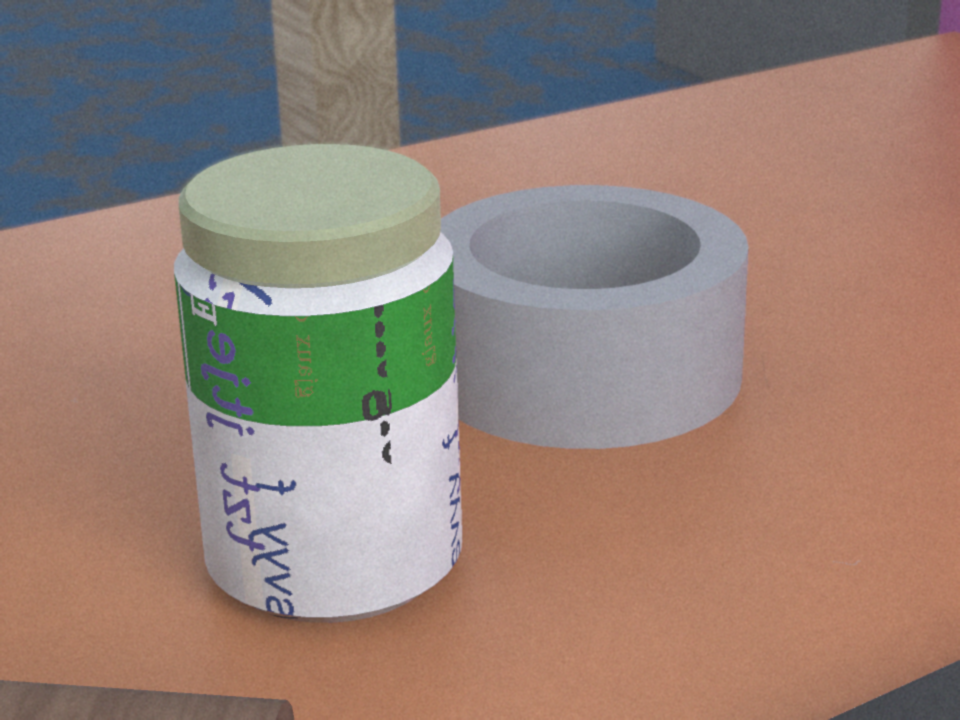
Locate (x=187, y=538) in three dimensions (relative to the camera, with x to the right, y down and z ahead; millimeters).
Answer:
(-85, 52, 513)

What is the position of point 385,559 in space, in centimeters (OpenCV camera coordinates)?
(-2.5, 5.2, 46.2)

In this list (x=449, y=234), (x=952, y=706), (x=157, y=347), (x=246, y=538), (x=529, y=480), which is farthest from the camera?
(x=157, y=347)

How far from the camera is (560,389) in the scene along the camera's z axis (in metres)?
0.547

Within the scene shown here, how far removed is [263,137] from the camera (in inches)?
110.92

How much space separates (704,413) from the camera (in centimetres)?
56.6

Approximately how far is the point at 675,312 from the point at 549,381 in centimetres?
4.4

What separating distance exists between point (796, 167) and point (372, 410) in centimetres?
38.8

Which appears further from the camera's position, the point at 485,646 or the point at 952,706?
the point at 485,646

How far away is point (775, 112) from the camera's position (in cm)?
84.7

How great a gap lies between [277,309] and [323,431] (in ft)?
0.113

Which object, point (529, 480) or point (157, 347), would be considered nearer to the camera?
point (529, 480)

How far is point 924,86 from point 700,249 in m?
0.353

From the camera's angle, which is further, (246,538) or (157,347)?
(157,347)

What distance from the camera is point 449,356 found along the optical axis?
1.508 ft

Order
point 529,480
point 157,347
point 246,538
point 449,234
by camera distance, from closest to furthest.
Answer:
point 246,538, point 529,480, point 449,234, point 157,347

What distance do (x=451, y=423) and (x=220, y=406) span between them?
0.204ft

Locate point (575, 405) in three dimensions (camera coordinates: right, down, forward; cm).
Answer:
(3.0, 1.4, 54.8)

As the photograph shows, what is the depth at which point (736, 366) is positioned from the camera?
57.7cm

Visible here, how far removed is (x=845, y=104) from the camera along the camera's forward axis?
855 mm

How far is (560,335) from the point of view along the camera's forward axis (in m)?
0.539

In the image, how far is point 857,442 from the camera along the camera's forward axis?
0.555 metres

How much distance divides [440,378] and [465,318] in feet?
0.327
